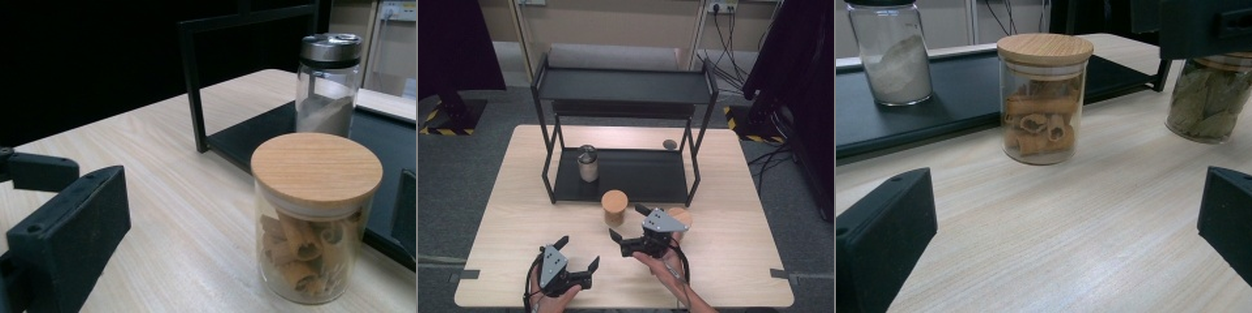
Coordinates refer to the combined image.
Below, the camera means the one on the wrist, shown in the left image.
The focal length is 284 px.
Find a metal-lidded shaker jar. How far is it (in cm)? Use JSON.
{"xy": [325, 84], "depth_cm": 25.2}
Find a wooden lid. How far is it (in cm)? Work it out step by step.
Location: (318, 170)
Edges: (253, 174), (381, 174)
Span in pixels = 381 − 253 = 128 px
Actual span ≈ 6.0 cm
Depth = focal length × actual span / span in pixels = 284 × 6.0 / 128 = 13.3 cm
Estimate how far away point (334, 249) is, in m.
0.14
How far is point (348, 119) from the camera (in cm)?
27.3
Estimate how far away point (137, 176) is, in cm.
29.3
